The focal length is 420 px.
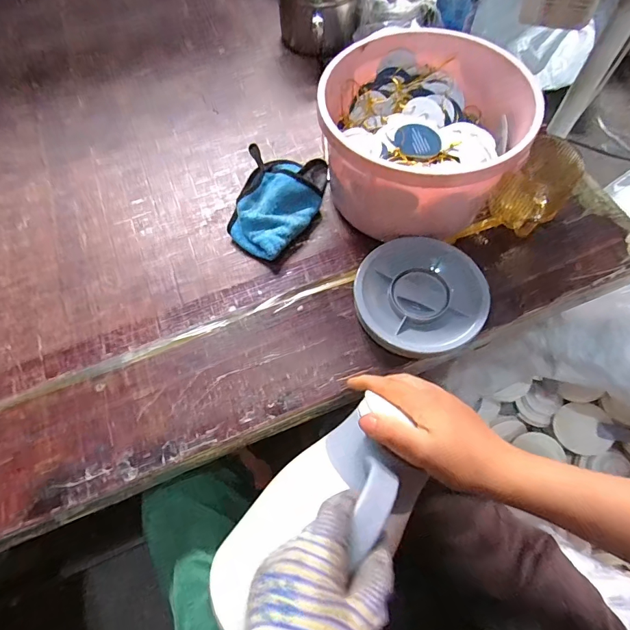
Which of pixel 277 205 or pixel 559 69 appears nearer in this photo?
pixel 277 205

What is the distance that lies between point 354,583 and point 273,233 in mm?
354

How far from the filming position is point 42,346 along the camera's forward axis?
1.507 ft

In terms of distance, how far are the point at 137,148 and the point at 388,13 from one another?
16.95 inches

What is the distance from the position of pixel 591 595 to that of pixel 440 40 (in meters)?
0.609

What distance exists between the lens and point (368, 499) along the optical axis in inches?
11.85

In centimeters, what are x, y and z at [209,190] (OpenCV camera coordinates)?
(-14.1, -16.6, 55.6)

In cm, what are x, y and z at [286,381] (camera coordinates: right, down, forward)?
(-3.0, 7.0, 43.5)

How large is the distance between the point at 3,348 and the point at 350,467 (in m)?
0.401

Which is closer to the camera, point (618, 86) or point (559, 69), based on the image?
point (559, 69)

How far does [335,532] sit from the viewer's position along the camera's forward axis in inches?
10.64

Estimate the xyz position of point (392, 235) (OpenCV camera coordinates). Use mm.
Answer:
(90, -93, 486)

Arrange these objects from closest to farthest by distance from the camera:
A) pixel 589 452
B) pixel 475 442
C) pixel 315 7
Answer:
pixel 475 442 → pixel 315 7 → pixel 589 452

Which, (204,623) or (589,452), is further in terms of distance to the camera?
(589,452)

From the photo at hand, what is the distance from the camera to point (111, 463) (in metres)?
0.403

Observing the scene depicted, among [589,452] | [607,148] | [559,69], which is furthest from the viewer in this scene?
[607,148]

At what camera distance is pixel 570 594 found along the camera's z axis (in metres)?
0.398

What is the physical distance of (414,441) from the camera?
317 millimetres

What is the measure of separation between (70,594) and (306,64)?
44.79 inches

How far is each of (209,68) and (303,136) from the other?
22.2 cm

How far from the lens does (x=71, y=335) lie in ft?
1.528

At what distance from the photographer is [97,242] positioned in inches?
20.37

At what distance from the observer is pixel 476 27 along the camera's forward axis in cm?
161.8
